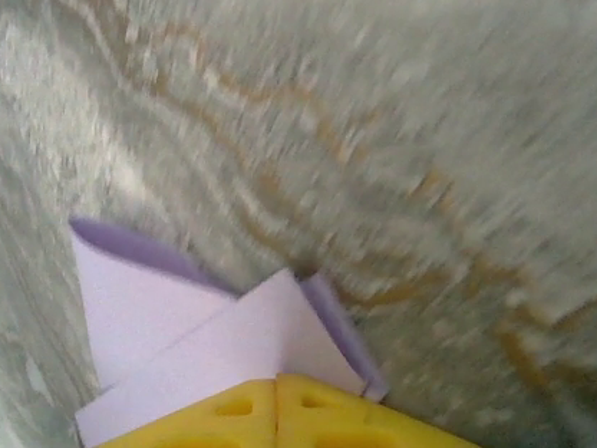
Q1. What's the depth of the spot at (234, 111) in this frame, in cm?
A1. The spot at (234, 111) lies at roughly 8.4 centimetres from the camera.

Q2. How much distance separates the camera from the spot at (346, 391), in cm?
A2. The spot at (346, 391) has a depth from the camera of 8.4 centimetres.

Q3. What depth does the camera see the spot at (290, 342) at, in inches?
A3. Relative to the camera, the spot at (290, 342) sits at a depth of 3.5 inches.

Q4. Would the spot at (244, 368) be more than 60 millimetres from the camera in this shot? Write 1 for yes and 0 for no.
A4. 1

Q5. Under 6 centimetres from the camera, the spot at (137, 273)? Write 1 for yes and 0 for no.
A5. 0

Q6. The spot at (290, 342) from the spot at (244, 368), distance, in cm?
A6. The straight-line distance between the spot at (290, 342) and the spot at (244, 368) is 1.6 centimetres.

